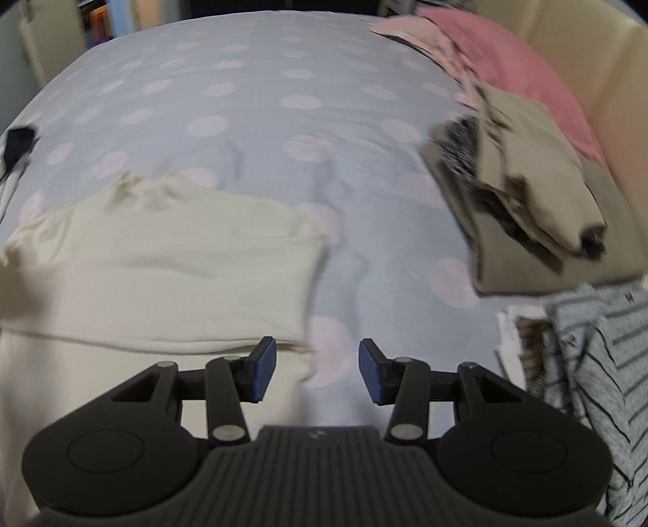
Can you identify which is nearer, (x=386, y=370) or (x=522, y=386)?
(x=386, y=370)

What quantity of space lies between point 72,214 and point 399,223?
462mm

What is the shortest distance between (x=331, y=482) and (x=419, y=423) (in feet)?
0.089

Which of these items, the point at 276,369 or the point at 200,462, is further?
the point at 276,369

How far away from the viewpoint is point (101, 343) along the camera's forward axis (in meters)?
0.250

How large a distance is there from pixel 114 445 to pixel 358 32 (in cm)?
122.5

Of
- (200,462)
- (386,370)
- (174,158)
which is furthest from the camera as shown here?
(174,158)

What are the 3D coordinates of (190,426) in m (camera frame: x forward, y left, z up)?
(0.229, 0.116, -0.136)

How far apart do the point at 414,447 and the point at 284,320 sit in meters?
0.241

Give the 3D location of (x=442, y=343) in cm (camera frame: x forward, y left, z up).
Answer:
(30.0, -13.0, -7.4)

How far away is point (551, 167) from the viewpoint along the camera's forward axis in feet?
0.955

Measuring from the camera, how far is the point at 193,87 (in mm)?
528

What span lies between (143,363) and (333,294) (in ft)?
0.683

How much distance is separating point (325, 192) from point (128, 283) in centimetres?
26.9

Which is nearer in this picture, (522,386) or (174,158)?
(522,386)

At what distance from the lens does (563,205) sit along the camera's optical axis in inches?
10.77

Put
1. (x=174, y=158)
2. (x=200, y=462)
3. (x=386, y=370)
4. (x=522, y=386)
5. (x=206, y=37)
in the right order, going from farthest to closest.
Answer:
(x=206, y=37), (x=174, y=158), (x=522, y=386), (x=386, y=370), (x=200, y=462)

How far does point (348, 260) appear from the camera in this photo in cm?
34.1

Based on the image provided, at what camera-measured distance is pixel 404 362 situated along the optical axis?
0.319 ft

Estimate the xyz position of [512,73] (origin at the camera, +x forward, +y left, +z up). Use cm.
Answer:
(50.9, -47.2, 48.9)

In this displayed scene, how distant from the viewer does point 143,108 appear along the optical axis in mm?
482

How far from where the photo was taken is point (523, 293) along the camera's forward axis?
1.105 feet

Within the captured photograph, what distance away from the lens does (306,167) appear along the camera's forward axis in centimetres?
41.2
